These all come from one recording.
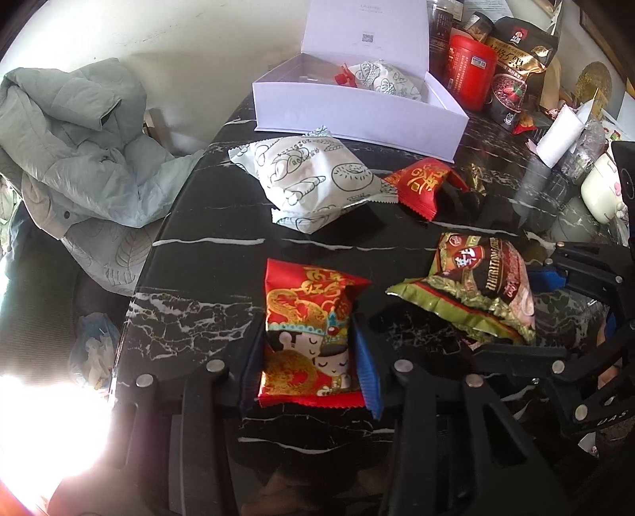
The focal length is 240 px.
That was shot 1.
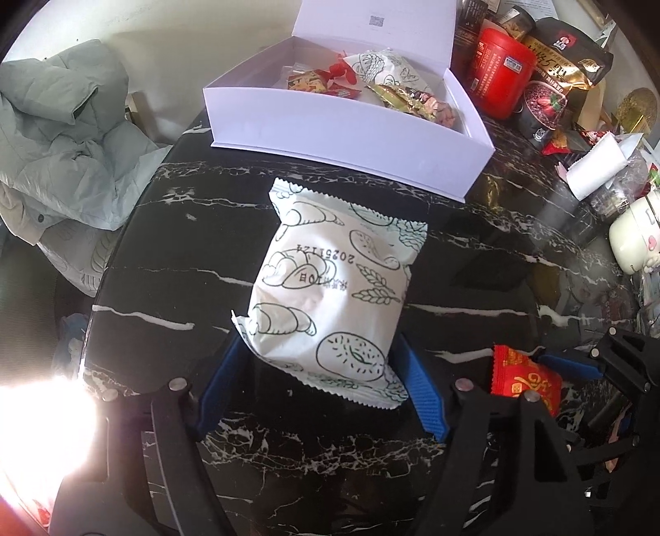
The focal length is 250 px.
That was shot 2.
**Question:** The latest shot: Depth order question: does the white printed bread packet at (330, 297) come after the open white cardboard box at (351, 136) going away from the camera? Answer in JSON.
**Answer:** {"result": false}

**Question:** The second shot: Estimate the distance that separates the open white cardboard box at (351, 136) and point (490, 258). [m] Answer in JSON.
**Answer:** {"result_m": 0.138}

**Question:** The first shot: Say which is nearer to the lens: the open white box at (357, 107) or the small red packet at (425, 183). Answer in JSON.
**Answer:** {"result": "small red packet"}

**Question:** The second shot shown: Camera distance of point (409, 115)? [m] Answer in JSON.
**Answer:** {"result_m": 0.137}

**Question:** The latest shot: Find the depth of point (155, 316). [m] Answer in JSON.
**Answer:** {"result_m": 0.125}

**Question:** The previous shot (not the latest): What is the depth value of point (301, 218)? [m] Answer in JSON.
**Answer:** {"result_m": 0.141}

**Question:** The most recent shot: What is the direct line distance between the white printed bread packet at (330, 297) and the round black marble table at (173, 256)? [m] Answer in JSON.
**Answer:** {"result_m": 0.112}

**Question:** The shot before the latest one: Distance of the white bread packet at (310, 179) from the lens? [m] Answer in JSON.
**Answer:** {"result_m": 0.143}

